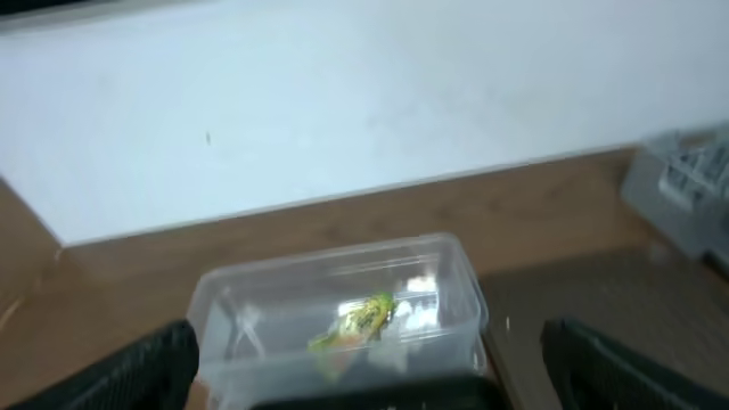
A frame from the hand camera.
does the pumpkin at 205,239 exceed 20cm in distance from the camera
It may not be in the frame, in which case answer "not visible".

not visible

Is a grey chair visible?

no

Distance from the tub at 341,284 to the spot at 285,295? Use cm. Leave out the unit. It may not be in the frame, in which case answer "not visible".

7.8

